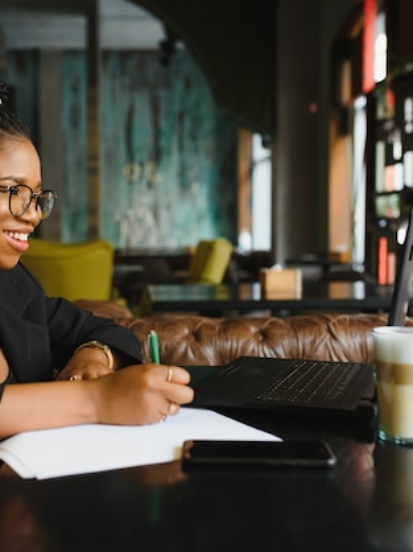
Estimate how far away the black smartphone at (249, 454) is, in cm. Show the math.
Opposite edges: (181, 454), (335, 454)
True size parallel to the image plane ≈ 17.3 cm
Size in pixels = 335 - 181 = 154 px
Focal length ≈ 790 px
Depth = focal length · true size / size in pixels = 790 · 17.3 / 154 = 88.7 cm
